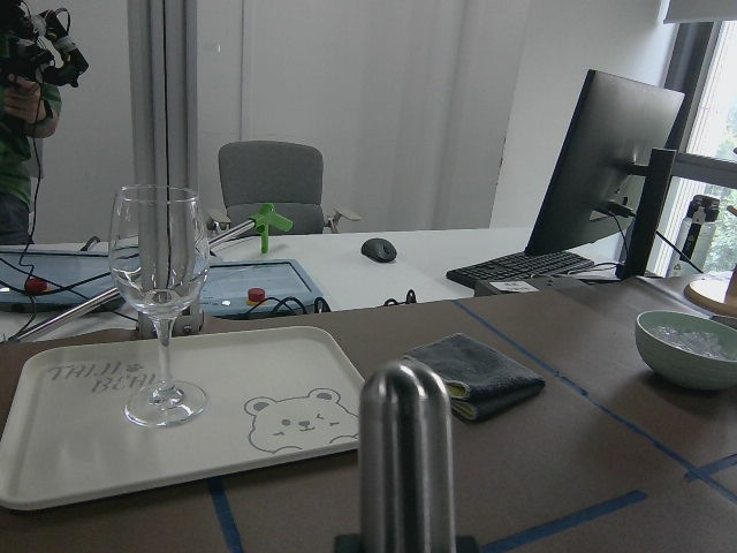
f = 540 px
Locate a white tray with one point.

(81, 442)

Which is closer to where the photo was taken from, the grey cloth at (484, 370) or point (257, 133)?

It looks like the grey cloth at (484, 370) is nearer.

